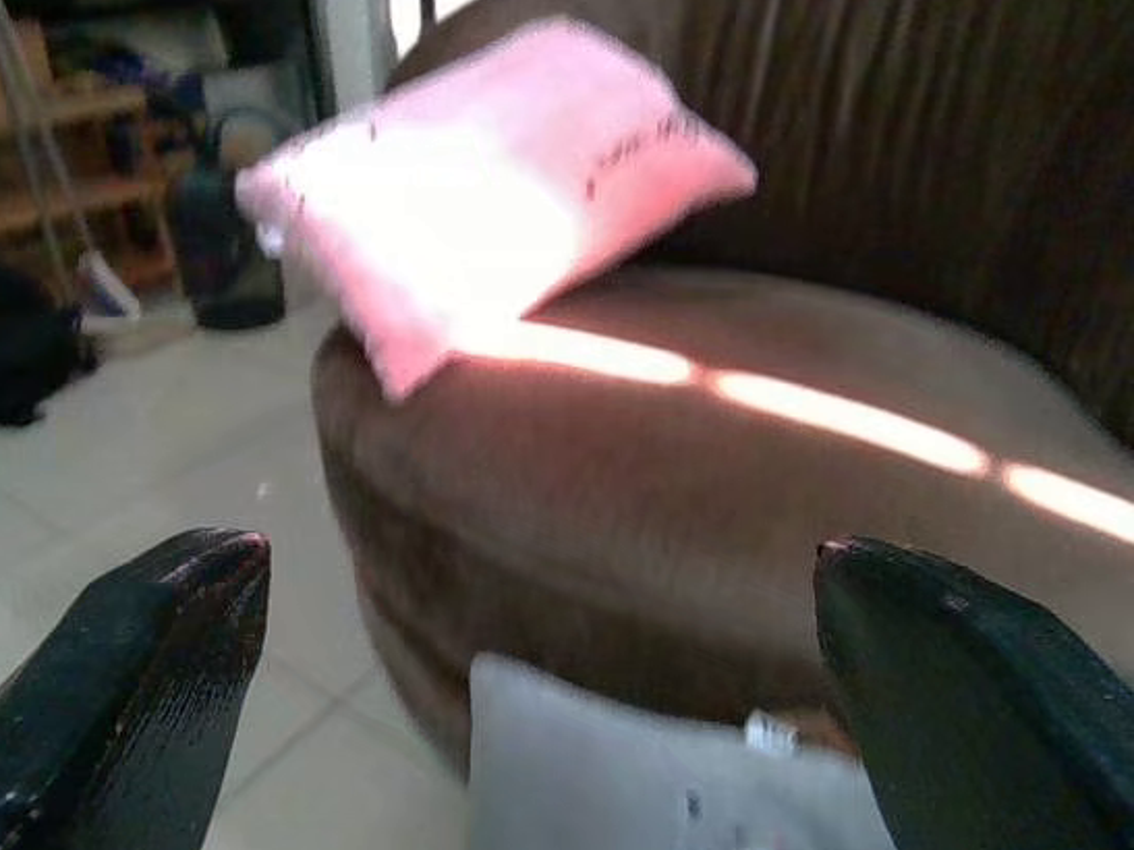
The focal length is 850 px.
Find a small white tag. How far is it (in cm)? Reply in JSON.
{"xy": [772, 737], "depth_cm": 50.6}
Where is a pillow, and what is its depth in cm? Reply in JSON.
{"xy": [508, 173], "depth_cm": 68.3}
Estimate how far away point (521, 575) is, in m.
0.559
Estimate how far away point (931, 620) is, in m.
0.080
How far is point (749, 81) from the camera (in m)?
0.853
